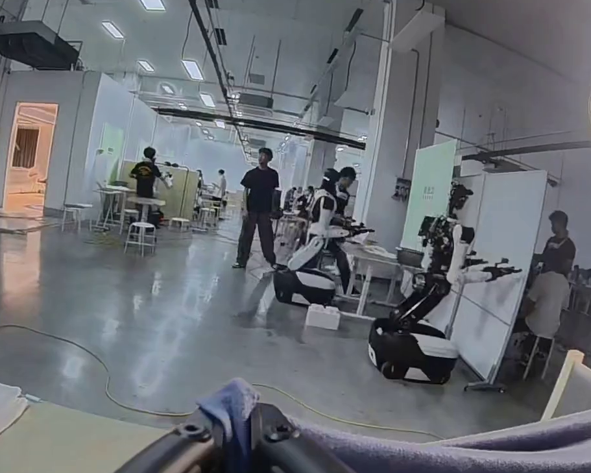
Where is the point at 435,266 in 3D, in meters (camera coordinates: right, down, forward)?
(1.087, 0.219, 2.729)

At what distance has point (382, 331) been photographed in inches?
108.89

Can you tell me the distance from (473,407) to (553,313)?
140.3 centimetres

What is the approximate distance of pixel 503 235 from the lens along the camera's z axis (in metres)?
2.875

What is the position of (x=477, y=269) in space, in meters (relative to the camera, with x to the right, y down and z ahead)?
(1.362, 0.230, 2.544)

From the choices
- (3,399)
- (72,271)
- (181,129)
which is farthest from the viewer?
(181,129)

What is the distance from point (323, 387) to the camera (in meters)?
2.311

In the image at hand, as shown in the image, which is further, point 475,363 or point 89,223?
point 89,223

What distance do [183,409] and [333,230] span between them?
2.616 meters

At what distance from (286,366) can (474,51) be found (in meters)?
6.827

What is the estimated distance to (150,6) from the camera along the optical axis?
3842 mm

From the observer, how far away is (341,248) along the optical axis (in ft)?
13.006

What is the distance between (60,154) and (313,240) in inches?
196.08

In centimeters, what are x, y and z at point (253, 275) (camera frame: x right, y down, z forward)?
(-57.9, 53.9, 505.2)

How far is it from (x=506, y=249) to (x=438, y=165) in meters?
1.425

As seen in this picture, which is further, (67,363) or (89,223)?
(89,223)

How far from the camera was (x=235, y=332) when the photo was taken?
293.7cm

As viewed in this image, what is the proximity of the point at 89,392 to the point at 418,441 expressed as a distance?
6.050 feet

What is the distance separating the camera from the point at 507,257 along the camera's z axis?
2765mm

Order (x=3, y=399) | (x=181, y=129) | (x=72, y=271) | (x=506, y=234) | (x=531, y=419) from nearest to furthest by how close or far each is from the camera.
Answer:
(x=3, y=399) → (x=531, y=419) → (x=506, y=234) → (x=72, y=271) → (x=181, y=129)

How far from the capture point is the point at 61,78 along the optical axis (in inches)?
217.28

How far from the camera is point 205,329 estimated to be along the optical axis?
2.867 metres

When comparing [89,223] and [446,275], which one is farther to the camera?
[89,223]
